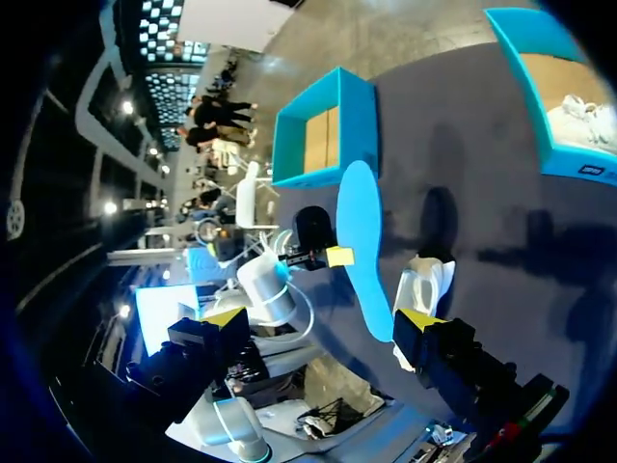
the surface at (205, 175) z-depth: 5008 mm.
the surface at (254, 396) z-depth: 2121 mm.
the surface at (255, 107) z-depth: 3488 mm.
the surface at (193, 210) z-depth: 3130 mm.
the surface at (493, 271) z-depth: 285 mm.
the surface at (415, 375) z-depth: 412 mm.
